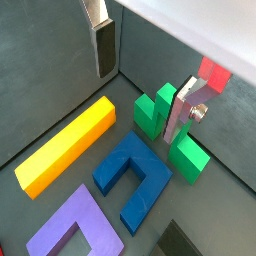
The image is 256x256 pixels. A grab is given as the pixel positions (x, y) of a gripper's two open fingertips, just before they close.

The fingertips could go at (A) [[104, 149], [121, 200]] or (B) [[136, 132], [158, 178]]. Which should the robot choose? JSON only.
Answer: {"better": "A", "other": "finger_hits_object"}

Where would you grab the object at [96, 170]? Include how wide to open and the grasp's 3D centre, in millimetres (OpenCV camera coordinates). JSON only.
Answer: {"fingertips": [[135, 185], [158, 212]], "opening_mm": 52, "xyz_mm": [37, 90, 272]}

